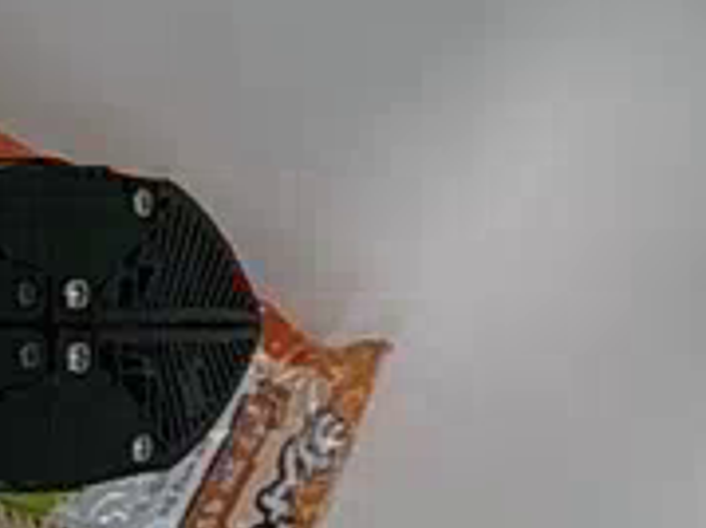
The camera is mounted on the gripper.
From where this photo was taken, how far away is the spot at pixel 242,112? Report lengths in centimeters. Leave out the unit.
31.8
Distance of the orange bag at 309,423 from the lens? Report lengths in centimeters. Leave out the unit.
31.0
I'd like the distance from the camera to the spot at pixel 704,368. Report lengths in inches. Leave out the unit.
18.7
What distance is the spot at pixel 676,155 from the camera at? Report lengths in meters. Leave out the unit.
0.438
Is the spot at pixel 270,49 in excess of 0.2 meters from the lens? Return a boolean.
True
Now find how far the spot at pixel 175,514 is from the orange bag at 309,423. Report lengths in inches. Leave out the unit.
2.1
